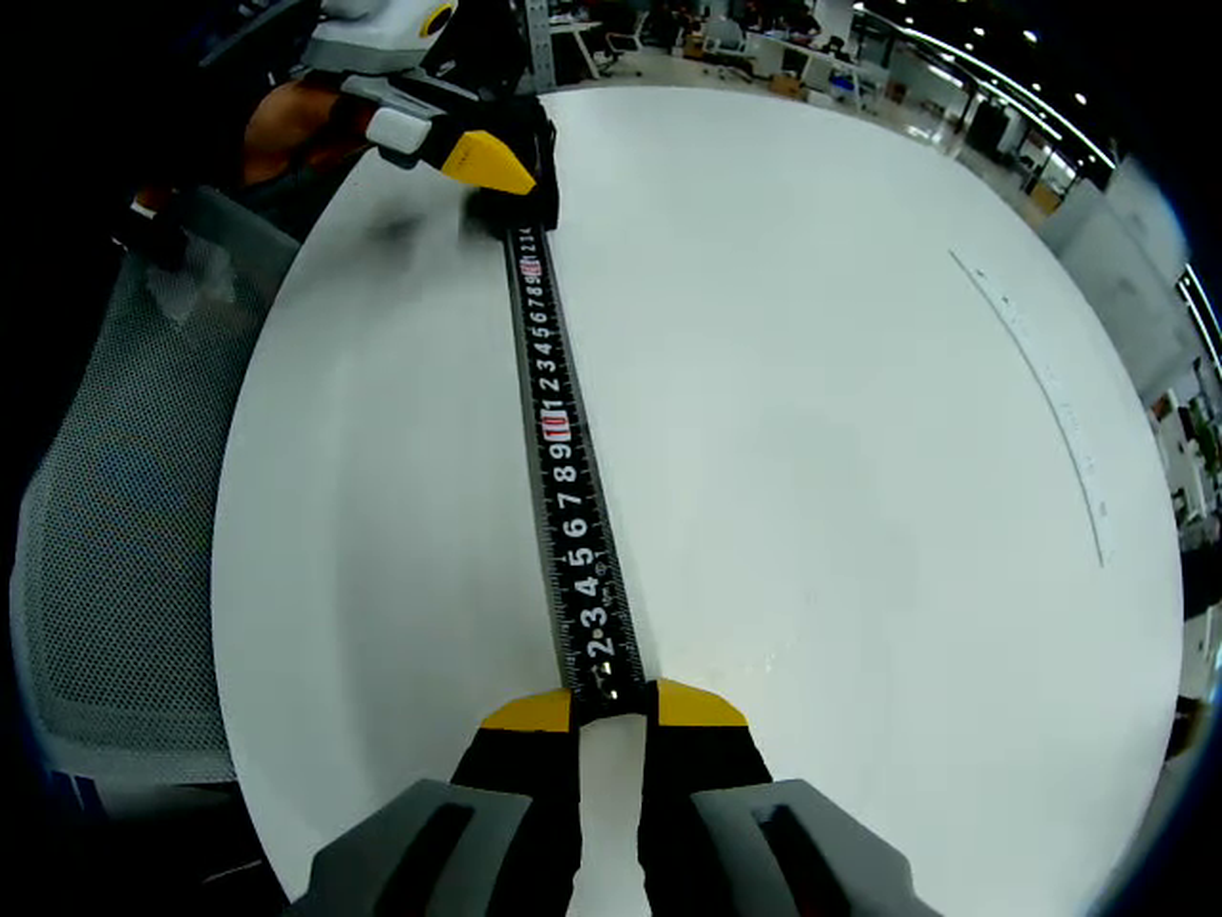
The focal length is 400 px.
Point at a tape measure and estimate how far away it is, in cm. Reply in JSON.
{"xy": [592, 619], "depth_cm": 11.0}
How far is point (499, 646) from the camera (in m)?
0.13
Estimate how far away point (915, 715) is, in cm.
11.6
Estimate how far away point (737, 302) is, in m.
0.18
